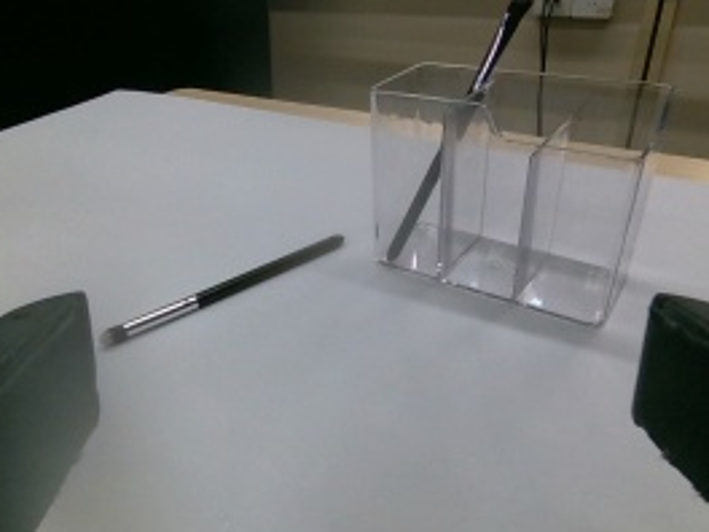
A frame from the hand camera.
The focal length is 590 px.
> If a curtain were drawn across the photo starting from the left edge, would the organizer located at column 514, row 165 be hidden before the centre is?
no
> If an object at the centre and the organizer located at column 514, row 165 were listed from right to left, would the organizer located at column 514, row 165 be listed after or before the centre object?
before
